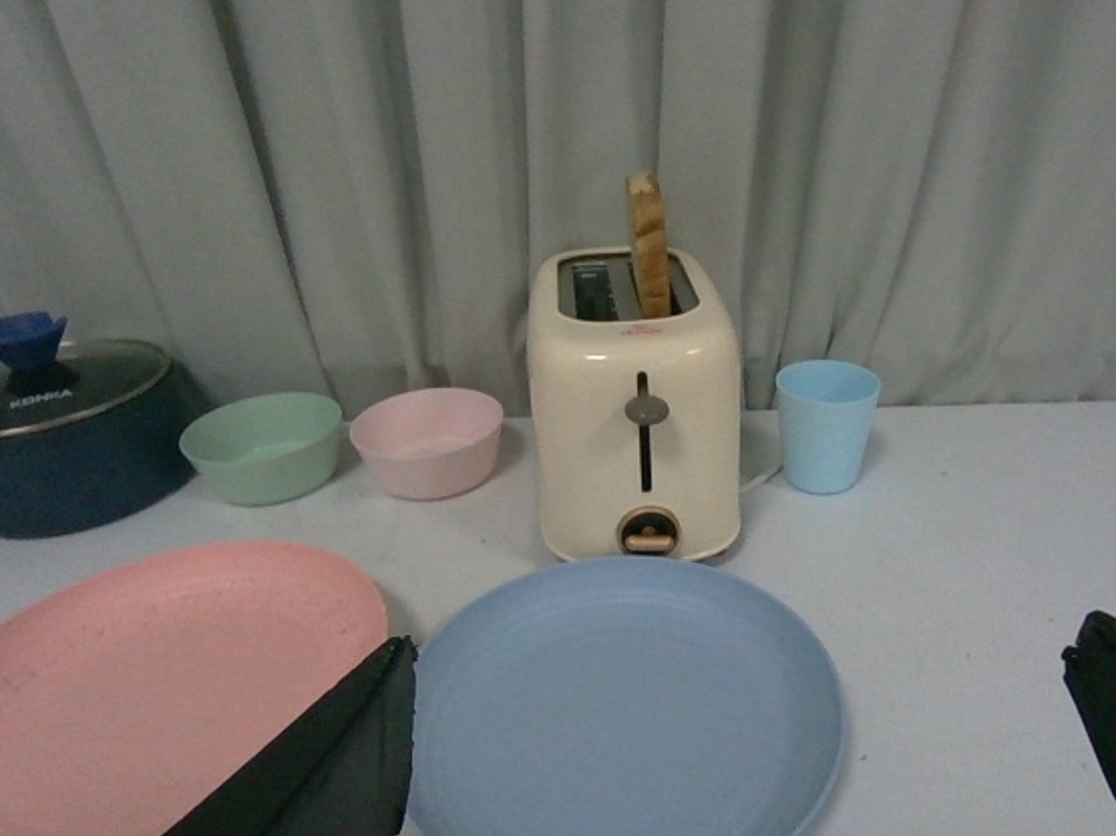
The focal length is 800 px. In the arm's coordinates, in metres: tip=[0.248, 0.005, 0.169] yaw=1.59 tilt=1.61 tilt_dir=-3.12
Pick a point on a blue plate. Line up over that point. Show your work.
Blue plate: pixel (622, 722)
Spot straight below the gripper: below the image
Gap right in the image: about -0.027 m
Gap up in the image: about 0.229 m
Image right, in the arm's axes = (cos(yaw), sin(yaw)) = (cos(1.59), sin(1.59)) = (-0.019, 1.000)
Image up, in the arm's axes = (-sin(yaw), cos(yaw)) = (-1.000, -0.019)
Move = gap right * image right + gap up * image up = -0.027 * (-0.019, 1.000) + 0.229 * (-1.000, -0.019) = (-0.228, -0.031) m
Target = tip + move = (0.248, 0.005) + (-0.228, -0.031) = (0.020, -0.026) m
Distance to move = sqrt((-0.228)^2 + (-0.031)^2) = 0.230 m
Already lined up (within 0.02 m)? 0.230 >= 0.02, so no
